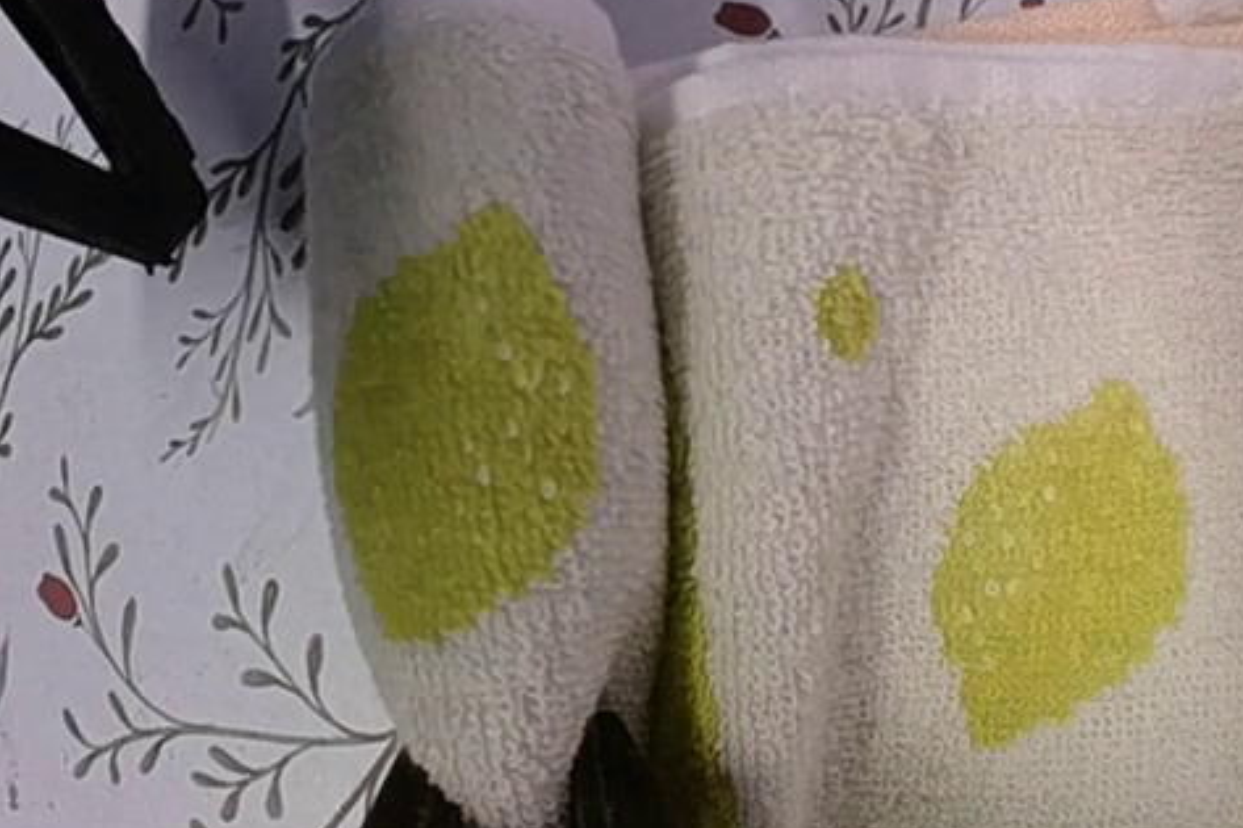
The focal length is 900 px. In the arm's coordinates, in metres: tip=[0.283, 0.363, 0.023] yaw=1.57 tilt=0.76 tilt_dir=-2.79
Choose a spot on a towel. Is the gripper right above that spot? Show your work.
Towel: pixel (989, 527)
Going straight down, the gripper lands at: (517, 748)
Offset right in the picture ~ 0.054 m
Offset up in the picture ~ 0.022 m
Picture right, in the arm's axes = (cos(yaw), sin(yaw)) = (cos(1.57), sin(1.57)) = (0.001, 1.000)
Picture up, in the arm's axes = (-sin(yaw), cos(yaw)) = (-1.000, 0.001)
Move = offset right * picture right + offset up * picture up = 0.054 * (0.001, 1.000) + 0.022 * (-1.000, 0.001) = (-0.022, 0.054) m
Target = tip + move = (0.283, 0.363) + (-0.022, 0.054) = (0.261, 0.417) m
Distance to move = sqrt((-0.022)**2 + 0.054**2) = 0.058 m
Lined up (within 0.02 m)? 0.058 >= 0.02, so no
